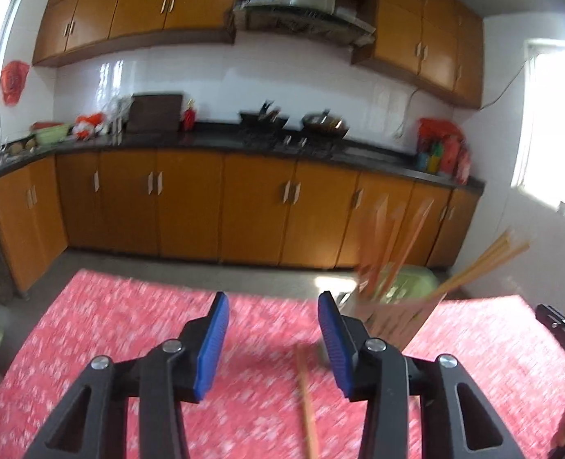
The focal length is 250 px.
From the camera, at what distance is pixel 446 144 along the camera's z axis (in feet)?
5.26

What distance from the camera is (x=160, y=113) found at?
1.51m

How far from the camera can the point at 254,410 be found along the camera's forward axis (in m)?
0.24

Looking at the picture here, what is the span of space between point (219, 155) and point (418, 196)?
1268 millimetres

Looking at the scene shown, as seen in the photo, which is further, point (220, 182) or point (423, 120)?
point (423, 120)

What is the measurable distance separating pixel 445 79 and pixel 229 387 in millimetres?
2147

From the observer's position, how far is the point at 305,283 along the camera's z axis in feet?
5.04

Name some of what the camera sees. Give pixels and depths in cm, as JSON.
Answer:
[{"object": "utensil holder", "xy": [394, 322], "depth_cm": 27.3}, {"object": "loose chopstick", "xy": [310, 424], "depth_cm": 22.7}]

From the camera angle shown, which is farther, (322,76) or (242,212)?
(322,76)

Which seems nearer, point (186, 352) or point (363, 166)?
point (186, 352)

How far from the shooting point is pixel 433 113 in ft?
5.94

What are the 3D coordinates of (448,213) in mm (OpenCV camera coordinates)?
(1233, -127, 1573)

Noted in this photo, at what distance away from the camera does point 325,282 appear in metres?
1.58

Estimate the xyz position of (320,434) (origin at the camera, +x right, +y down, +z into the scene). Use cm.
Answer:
(4.7, 23.7, 21.8)

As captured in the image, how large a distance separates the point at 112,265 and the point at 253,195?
101.2cm

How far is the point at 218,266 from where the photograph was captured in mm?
1560

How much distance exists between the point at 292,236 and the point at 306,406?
1.27 meters

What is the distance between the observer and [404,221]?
5.135ft
